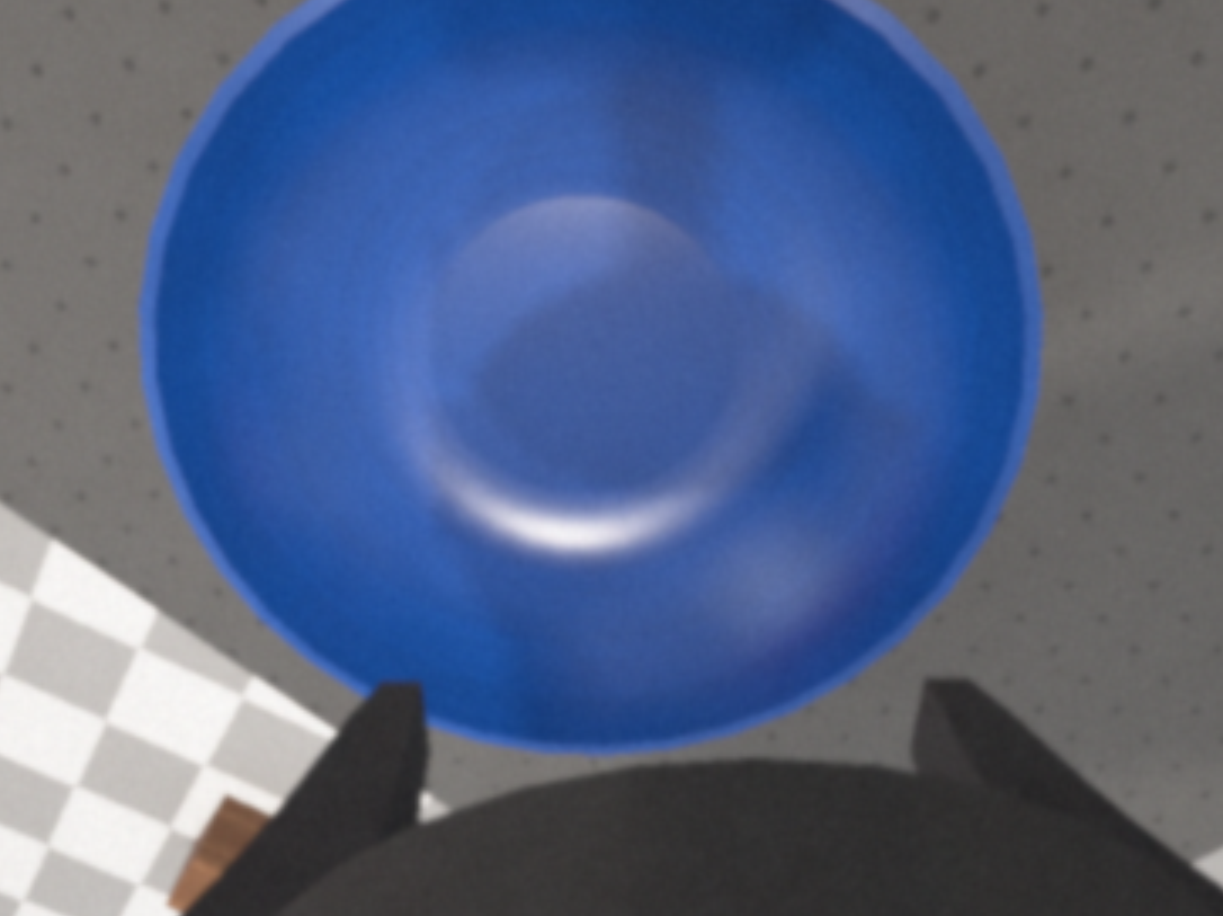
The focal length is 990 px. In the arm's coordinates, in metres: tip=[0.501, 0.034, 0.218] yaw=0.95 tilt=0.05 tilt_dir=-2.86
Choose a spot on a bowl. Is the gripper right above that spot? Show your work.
Bowl: pixel (592, 329)
Spot straight below the gripper: (645, 348)
Offset right in the picture ≈ -0.012 m
Offset up in the picture ≈ 0.005 m
Picture right, in the arm's axes = (cos(yaw), sin(yaw)) = (cos(0.95), sin(0.95)) = (0.582, 0.813)
Picture up, in the arm's axes = (-sin(yaw), cos(yaw)) = (-0.813, 0.582)
Move = offset right * picture right + offset up * picture up = -0.012 * (0.582, 0.813) + 0.005 * (-0.813, 0.582) = (-0.011, -0.007) m
Goal = tip + move = (0.501, 0.034) + (-0.011, -0.007) = (0.490, 0.027) m
Length of the move = sqrt((-0.011)^2 + (-0.007)^2) = 0.013 m
Lined up (within 0.02 m)? 0.013 < 0.02, so yes
